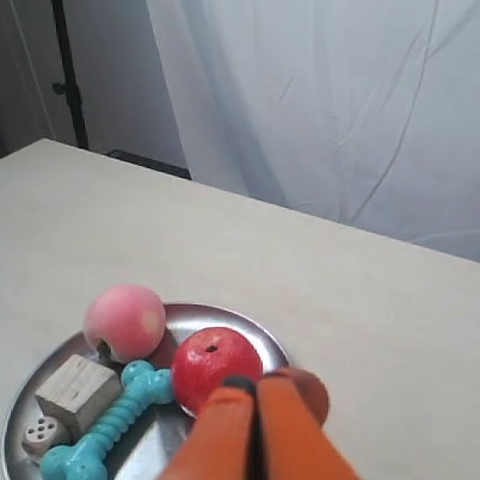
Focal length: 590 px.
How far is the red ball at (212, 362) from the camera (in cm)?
49.6
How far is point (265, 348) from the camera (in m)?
0.57
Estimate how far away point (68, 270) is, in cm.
73.6
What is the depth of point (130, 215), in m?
0.84
